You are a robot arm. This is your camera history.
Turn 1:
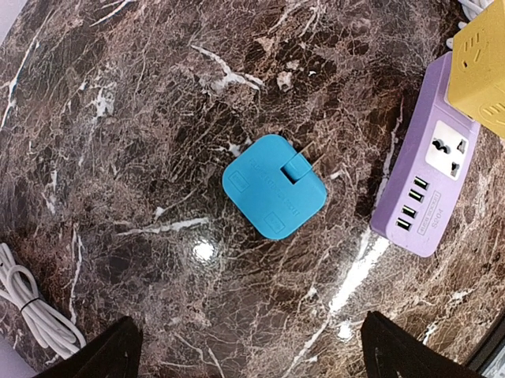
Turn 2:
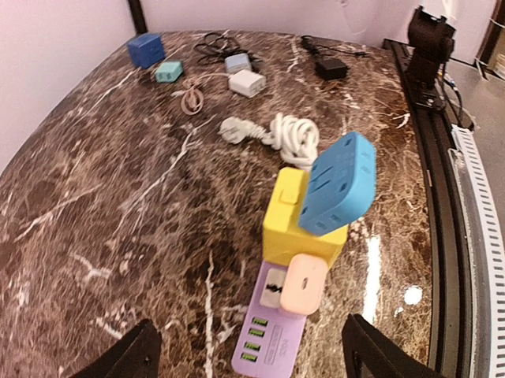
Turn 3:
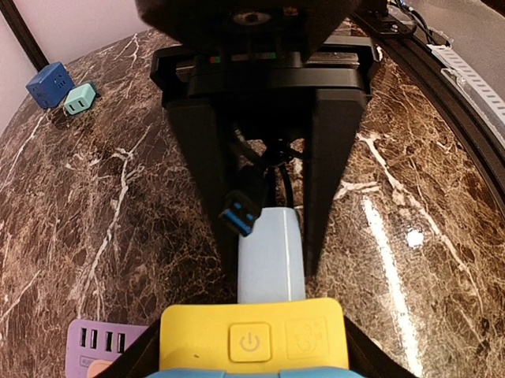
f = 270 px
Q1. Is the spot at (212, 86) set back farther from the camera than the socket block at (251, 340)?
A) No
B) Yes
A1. B

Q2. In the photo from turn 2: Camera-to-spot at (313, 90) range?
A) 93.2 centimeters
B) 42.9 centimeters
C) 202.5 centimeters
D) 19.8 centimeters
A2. B

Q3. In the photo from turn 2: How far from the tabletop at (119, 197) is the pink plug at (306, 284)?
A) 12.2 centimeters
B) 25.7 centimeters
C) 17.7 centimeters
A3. B

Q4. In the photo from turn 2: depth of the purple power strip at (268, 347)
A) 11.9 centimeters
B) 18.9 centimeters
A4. B

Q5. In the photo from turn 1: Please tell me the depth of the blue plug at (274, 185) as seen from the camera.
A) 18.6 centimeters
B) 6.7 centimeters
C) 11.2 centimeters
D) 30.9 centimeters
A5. A

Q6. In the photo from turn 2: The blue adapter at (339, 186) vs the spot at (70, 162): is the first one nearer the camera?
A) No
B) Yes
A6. B

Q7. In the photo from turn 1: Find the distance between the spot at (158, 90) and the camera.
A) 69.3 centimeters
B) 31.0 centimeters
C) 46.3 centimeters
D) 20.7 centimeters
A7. D

